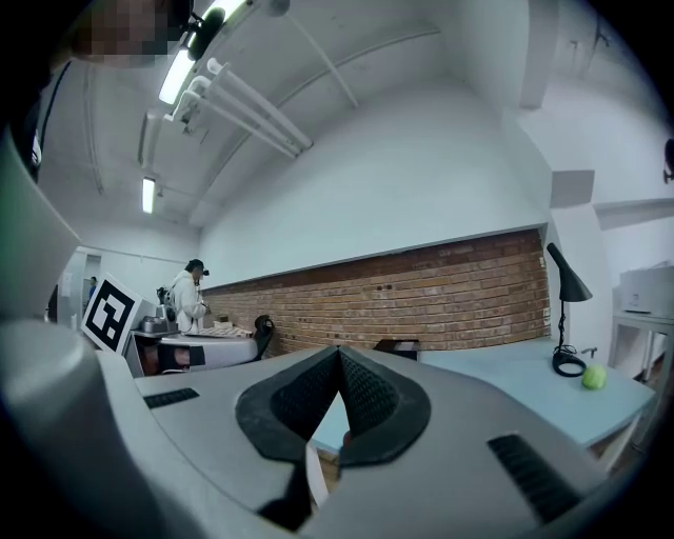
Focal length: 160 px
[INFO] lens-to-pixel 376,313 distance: 107.5 cm
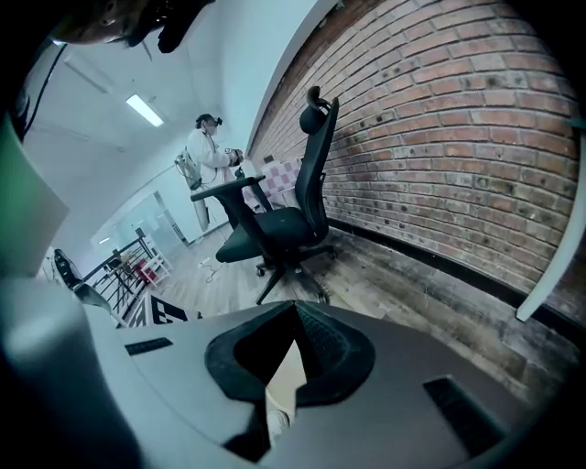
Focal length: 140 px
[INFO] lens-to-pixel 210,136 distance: 109.1 cm
